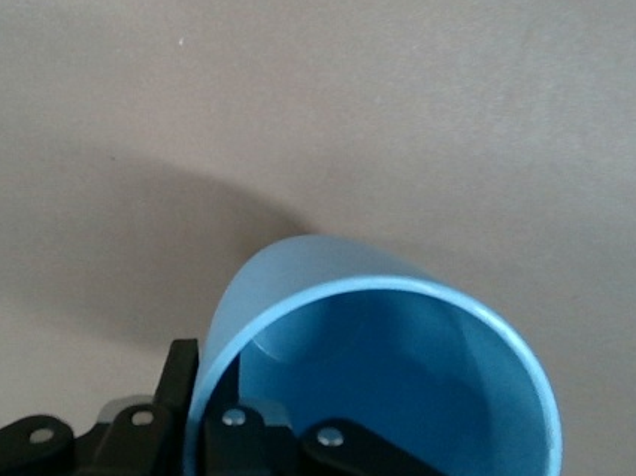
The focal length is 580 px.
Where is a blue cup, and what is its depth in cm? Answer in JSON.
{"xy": [339, 329], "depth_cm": 23.1}
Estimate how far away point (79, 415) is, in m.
0.244
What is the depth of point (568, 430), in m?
0.246
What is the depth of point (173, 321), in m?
0.237
